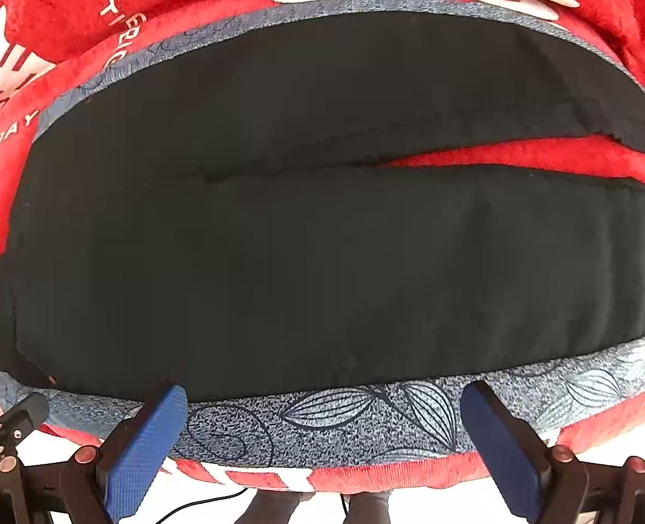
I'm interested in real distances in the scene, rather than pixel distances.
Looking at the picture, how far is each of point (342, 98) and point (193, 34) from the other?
19.1cm

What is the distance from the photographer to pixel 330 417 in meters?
0.166

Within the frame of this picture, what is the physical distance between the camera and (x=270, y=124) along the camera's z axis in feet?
0.652

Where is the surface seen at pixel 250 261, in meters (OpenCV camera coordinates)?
(-0.040, -0.001, 0.178)

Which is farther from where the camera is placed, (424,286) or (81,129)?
(81,129)

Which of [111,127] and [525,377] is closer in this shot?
[525,377]

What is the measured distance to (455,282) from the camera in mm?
165

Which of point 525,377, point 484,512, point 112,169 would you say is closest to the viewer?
point 525,377

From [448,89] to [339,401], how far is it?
0.218 metres

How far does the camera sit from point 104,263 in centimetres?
19.2

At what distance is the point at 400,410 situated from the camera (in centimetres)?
16.3

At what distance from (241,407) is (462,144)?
0.211 metres

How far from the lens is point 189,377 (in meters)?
0.173

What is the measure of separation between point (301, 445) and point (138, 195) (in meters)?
0.199

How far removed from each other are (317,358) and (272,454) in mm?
69

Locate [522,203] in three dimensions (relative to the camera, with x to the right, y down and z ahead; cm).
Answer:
(11.8, -3.7, 16.3)

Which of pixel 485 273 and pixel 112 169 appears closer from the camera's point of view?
pixel 485 273

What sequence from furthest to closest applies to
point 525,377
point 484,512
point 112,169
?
1. point 484,512
2. point 112,169
3. point 525,377

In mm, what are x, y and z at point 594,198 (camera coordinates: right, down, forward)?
(188, -49, 162)

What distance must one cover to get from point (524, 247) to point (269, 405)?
17.4cm

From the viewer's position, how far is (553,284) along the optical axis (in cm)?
15.9

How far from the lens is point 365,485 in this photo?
192 millimetres

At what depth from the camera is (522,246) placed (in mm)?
162
